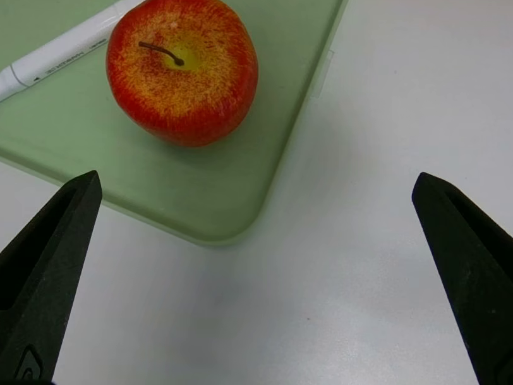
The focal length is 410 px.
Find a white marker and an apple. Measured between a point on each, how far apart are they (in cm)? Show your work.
White marker: at (86, 36), depth ≈ 26.3 cm
Apple: at (181, 52), depth ≈ 20.1 cm
Difference across the image ≈ 7.5 cm
Depth difference = 26.3 - 20.1 = 6.2 cm
Straight-line distance = √(difference across the image² + depth difference²) = √(7.5² + 6.2²) = 9.7 cm
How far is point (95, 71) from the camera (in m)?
0.276
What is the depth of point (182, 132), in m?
0.205
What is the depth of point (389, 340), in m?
0.239
